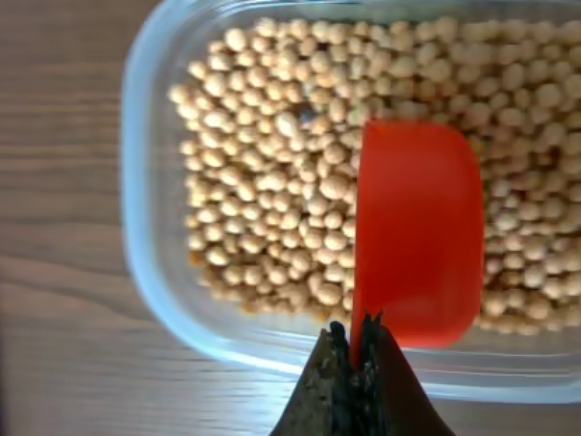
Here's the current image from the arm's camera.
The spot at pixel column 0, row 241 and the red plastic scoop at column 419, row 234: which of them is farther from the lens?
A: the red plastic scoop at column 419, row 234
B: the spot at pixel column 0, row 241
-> B: the spot at pixel column 0, row 241
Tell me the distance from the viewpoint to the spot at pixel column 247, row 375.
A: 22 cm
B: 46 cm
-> A: 22 cm
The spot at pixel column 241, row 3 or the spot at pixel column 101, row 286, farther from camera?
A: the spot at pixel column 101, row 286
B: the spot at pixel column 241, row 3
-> A: the spot at pixel column 101, row 286
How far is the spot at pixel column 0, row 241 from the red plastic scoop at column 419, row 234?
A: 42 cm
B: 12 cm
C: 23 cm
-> C: 23 cm
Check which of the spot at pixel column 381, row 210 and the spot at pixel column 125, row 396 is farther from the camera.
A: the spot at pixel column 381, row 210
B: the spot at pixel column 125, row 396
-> B: the spot at pixel column 125, row 396
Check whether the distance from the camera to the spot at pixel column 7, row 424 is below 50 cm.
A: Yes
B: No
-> A: Yes
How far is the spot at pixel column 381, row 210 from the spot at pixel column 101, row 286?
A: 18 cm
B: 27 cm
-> A: 18 cm
